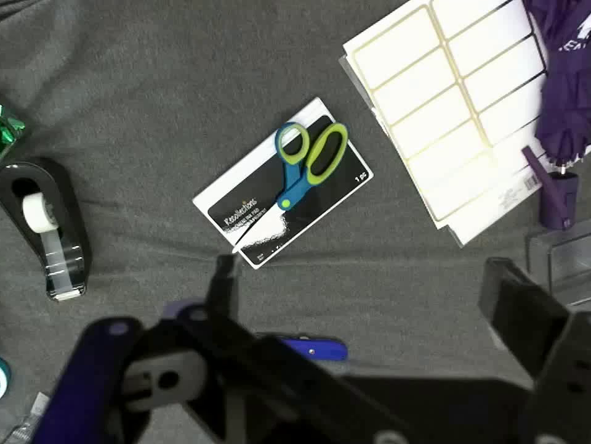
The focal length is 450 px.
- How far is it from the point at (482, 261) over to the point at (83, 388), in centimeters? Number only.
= 66.9
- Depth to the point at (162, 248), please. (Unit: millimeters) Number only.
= 570
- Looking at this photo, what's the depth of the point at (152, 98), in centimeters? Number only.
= 51.0
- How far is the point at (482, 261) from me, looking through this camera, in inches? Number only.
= 26.6
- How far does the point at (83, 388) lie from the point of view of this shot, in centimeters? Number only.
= 8.6
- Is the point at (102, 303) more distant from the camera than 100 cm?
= no
